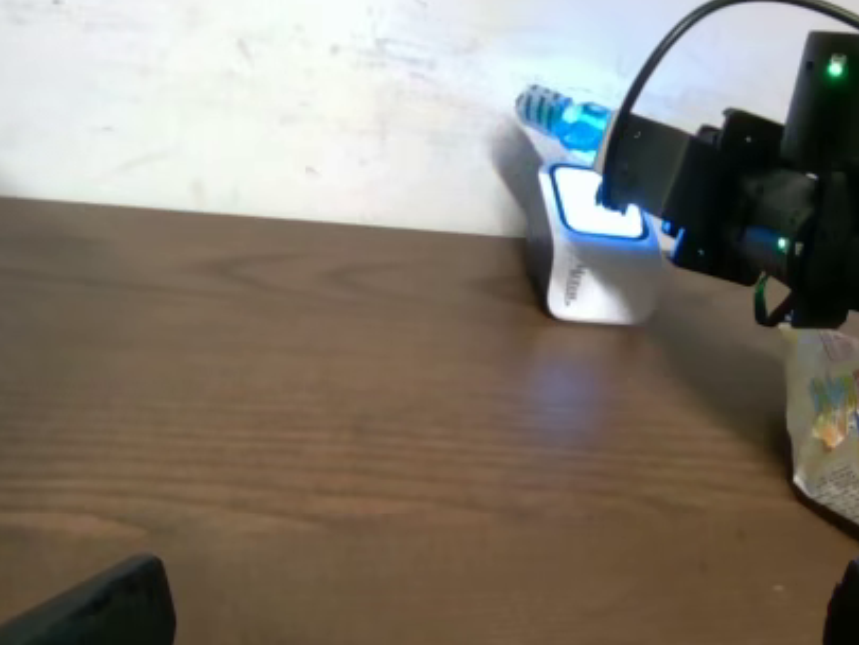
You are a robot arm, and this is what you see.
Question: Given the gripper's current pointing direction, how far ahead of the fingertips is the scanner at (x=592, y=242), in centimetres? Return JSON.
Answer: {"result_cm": 41.1}

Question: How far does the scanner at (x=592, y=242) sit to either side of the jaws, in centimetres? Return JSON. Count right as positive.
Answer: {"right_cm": 6.8}

